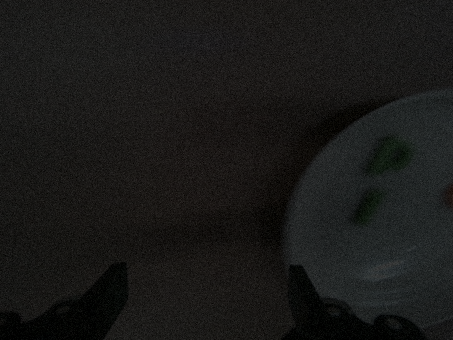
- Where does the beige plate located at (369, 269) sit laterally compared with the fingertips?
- 13.5 cm to the right
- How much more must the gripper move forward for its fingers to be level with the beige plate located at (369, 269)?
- about 7.0 cm
